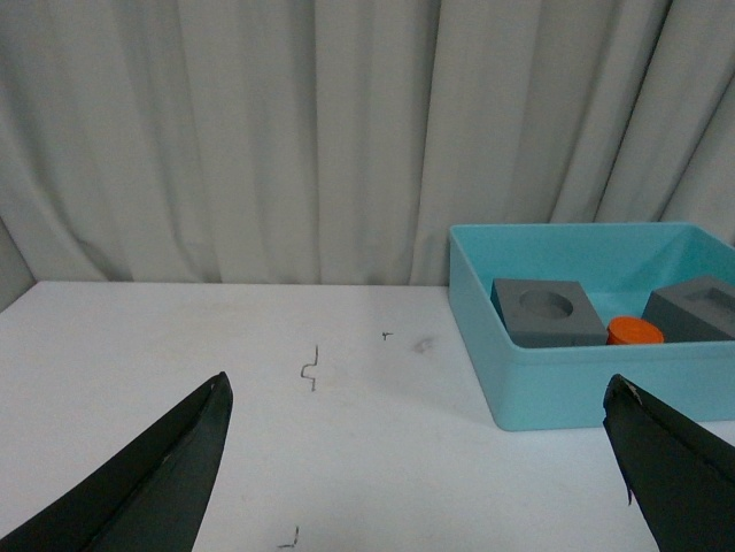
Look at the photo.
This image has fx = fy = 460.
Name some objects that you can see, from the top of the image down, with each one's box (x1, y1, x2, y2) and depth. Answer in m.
dark gray block: [642, 276, 735, 343]; 0.445 m
dark gray block: [492, 278, 608, 348]; 0.418 m
orange cylinder: [608, 316, 664, 345]; 0.419 m

